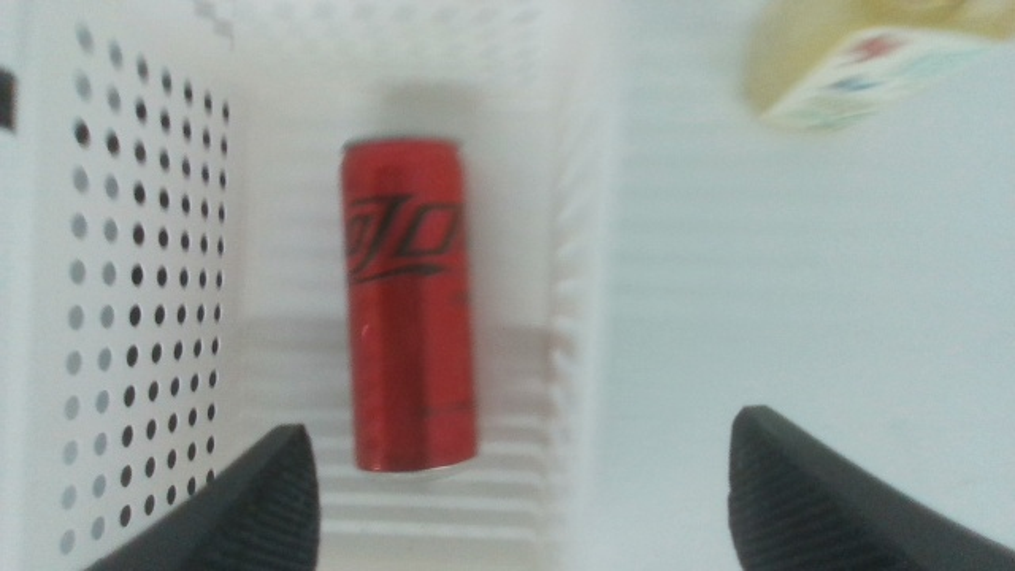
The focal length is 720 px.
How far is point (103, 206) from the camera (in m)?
0.244
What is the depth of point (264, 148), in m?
0.336
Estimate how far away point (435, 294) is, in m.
0.278
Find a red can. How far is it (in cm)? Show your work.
Pixel: (409, 302)
Opposite edges: (401, 138), (418, 470)
Apparent size = √((418 - 401)² + (470 - 138)²) = 332 px
Physical size ≈ 12.7 cm
Depth = focal length · physical size / apparent size = 720 · 12.7 / 332 = 27.5 cm
